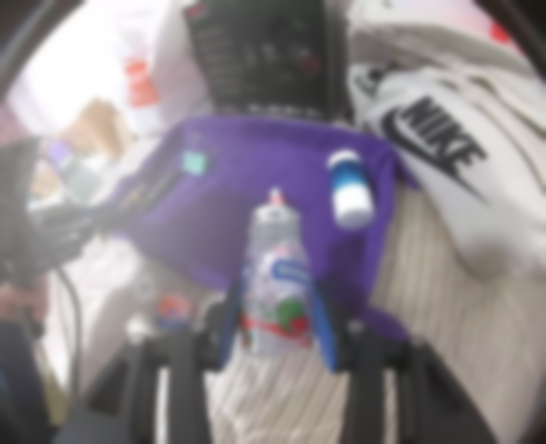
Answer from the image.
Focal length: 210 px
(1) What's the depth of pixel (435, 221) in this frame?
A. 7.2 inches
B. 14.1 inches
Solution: A.
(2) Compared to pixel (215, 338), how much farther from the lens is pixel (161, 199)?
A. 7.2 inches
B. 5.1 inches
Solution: A.
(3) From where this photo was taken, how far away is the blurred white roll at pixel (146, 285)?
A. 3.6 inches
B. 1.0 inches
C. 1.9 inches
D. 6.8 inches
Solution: D.
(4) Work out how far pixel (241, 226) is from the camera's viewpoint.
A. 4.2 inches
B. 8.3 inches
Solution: B.
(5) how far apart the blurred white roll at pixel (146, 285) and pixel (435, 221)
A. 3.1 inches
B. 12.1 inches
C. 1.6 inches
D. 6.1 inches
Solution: B.
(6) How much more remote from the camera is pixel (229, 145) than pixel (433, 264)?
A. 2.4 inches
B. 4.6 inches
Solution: B.
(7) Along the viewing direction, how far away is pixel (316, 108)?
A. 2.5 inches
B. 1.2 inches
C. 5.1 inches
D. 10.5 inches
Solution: D.
